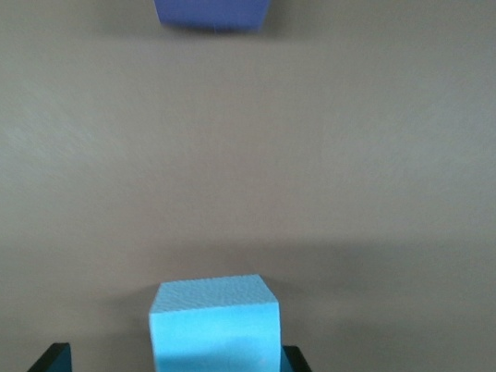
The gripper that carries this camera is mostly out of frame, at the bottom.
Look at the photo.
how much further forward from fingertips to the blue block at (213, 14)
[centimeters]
~4.0 centimeters.
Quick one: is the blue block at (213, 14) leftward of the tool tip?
No.
